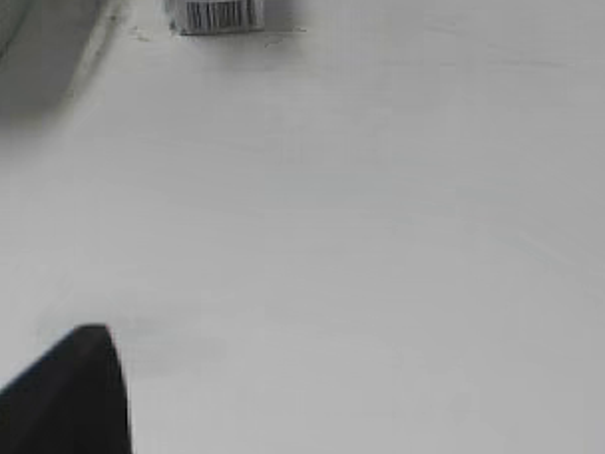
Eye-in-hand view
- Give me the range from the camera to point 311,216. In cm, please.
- 39.9 centimeters.
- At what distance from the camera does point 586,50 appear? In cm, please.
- 45.9 centimeters.
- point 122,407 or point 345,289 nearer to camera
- Point 122,407.
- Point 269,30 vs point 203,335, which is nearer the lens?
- Point 203,335.
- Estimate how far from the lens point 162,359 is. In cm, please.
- 36.1 centimeters.
